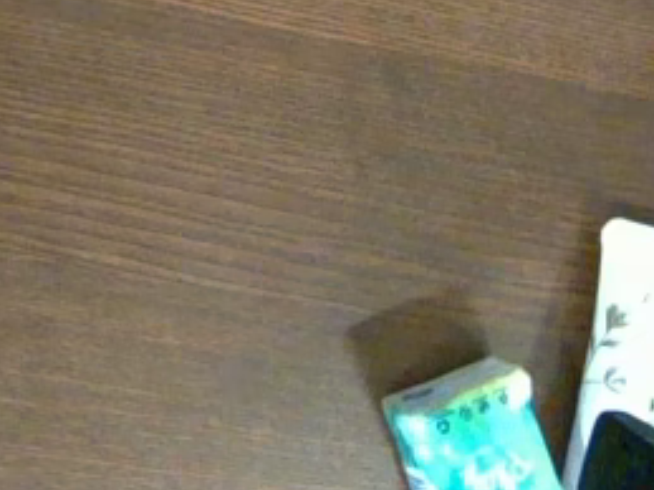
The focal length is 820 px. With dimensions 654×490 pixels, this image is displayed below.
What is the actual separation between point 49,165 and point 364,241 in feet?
0.421

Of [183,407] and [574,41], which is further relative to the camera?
[574,41]

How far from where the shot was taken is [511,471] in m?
0.321

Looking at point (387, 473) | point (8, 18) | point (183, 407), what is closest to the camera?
point (8, 18)

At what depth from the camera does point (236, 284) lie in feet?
1.066

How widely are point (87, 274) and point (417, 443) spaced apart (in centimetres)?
14.0

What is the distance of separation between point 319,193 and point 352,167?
17 mm

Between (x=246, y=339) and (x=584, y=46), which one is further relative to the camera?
(x=584, y=46)

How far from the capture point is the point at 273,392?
0.333 metres

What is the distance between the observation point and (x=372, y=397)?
13.55 inches

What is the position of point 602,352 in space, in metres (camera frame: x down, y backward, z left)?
(0.041, -0.350, -0.106)

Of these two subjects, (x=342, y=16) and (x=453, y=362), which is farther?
(x=453, y=362)

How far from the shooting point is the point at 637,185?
36.6 cm

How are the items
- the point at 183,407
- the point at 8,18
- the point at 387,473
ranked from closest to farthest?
the point at 8,18, the point at 183,407, the point at 387,473

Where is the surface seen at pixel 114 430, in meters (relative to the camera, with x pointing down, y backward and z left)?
(0.072, -0.318, 0.083)

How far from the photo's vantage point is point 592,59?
1.165ft

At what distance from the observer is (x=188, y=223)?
0.317 meters

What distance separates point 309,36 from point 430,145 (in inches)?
2.59

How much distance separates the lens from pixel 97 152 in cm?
30.6

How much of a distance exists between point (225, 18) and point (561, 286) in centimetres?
17.6

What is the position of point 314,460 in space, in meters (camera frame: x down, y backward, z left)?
(0.086, -0.340, 0.007)

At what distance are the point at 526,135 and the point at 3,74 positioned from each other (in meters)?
0.211

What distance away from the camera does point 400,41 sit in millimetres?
333
